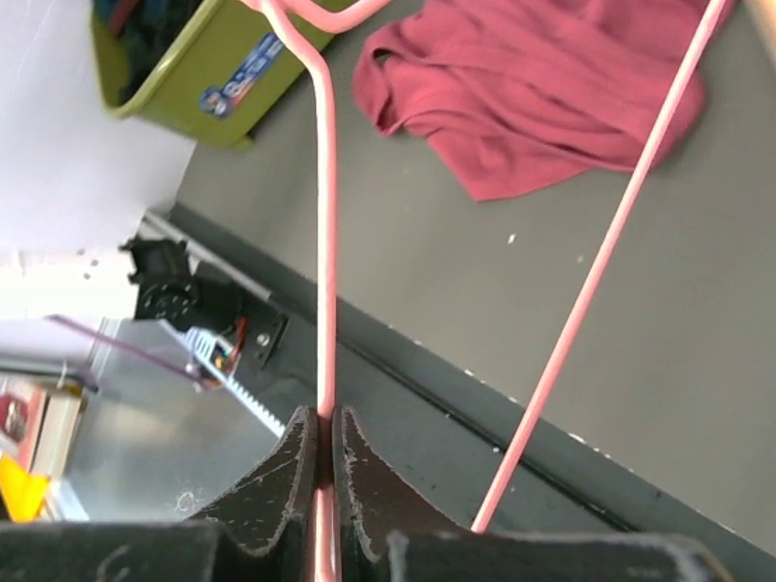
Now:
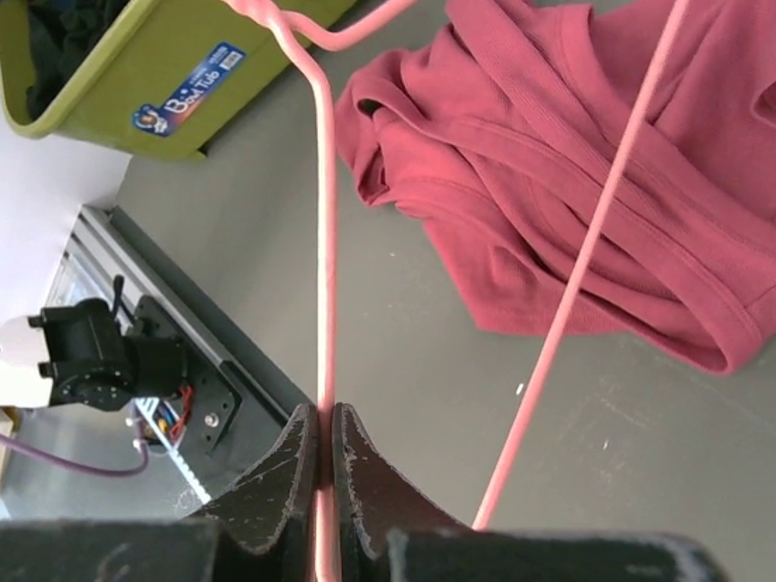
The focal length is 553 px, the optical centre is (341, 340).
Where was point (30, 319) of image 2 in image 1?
[119, 247]
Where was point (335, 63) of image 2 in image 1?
[353, 50]
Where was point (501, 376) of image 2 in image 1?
[493, 231]
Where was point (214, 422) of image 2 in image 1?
[265, 340]
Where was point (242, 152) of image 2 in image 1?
[282, 131]
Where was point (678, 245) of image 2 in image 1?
[609, 92]
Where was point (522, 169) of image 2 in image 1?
[494, 68]
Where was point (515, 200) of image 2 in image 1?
[491, 91]
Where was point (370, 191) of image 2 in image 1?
[385, 127]
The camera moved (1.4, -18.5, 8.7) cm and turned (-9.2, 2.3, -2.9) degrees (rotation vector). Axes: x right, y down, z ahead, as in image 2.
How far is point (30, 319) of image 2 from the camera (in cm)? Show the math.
Same point in image 1: (119, 247)
Lens distortion: small
Corrected for the turn = (119, 247) rotated by (9.2, -2.3, 2.9) degrees = (90, 137)
Shift in y = 137 - 319 = -182 px
Pixels from centre = 137 - 340 = -203 px
Depth = (focal length * move down - pixels from centre * move ahead) / shift = (553 * (-18.5) - (-203) * 8.7) / (-182) = (-10230.5 - (-1766.1)) / (-182) = -8464.4 / (-182) = 46.5 cm
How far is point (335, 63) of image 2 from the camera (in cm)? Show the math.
Same point in image 1: (353, 50)
Lens distortion: small
Corrected for the turn = (353, 50) rotated by (9.2, -2.3, 2.9) degrees = (349, -74)
Shift in y = -74 - 63 = -137 px
Pixels from centre = -74 - 340 = -414 px
Depth = (focal length * move down - pixels from centre * move ahead) / shift = (553 * (-18.5) - (-414) * 8.7) / (-137) = (-10230.5 - (-3601.8)) / (-137) = -6628.7 / (-137) = 48.4 cm
